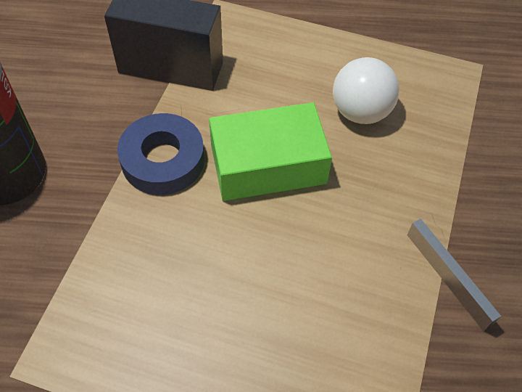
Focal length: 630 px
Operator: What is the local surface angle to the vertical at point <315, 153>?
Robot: 90°
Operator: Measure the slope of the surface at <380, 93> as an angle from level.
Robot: 48°
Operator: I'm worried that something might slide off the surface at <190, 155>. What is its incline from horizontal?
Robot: 0°
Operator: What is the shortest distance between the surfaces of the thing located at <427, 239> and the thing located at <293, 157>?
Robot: 8 centimeters
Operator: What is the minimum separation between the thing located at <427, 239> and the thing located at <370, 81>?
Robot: 10 centimeters
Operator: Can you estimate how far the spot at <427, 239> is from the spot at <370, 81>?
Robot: 14 centimeters
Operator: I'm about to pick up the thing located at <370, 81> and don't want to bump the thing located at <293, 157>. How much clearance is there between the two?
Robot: 2 centimeters
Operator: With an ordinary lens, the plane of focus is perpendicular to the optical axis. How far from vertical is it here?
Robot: 58°
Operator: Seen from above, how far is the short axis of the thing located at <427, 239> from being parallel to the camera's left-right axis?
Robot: 32°
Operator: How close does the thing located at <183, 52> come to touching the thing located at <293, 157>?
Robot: 6 centimeters
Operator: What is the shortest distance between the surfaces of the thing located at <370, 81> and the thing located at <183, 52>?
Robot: 11 centimeters
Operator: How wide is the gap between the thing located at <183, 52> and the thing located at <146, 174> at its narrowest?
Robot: 5 centimeters
